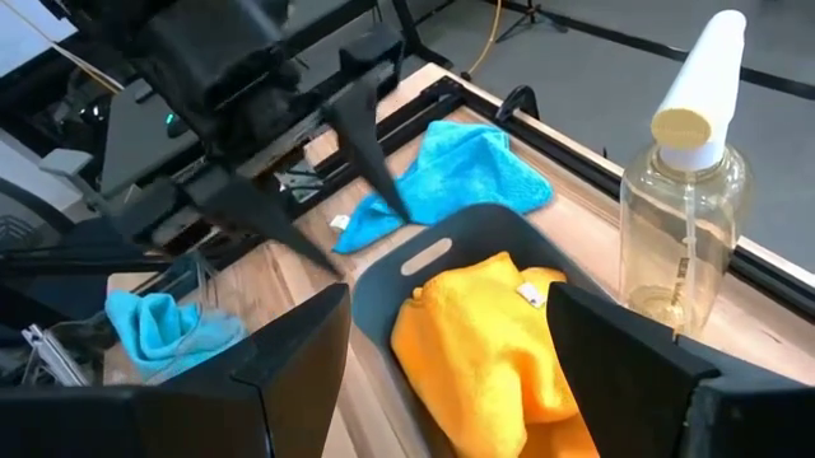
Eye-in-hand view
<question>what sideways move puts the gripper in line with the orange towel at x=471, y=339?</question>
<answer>0.034 m to the right</answer>
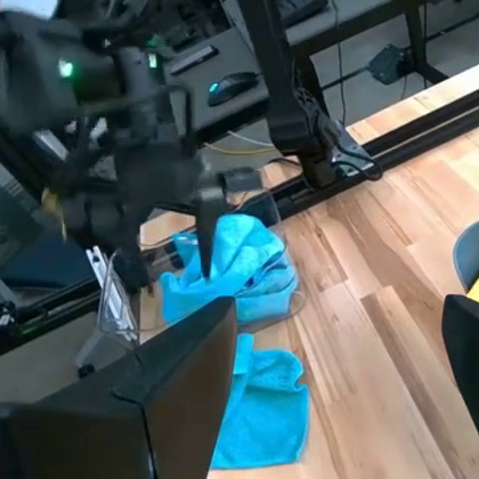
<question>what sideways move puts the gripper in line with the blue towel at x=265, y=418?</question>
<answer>0.055 m to the left</answer>
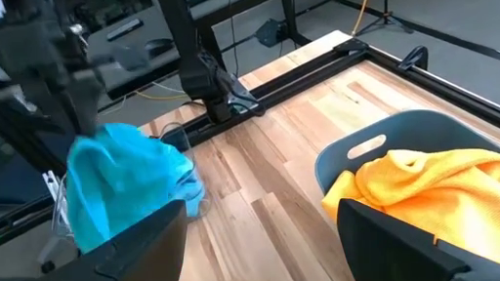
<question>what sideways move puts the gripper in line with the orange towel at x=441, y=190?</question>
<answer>0.208 m to the right</answer>
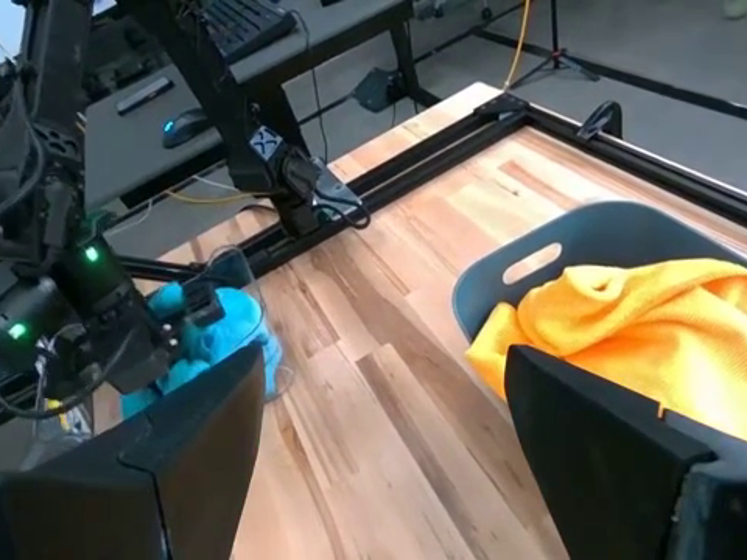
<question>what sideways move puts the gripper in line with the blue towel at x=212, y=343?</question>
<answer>0.144 m to the left</answer>
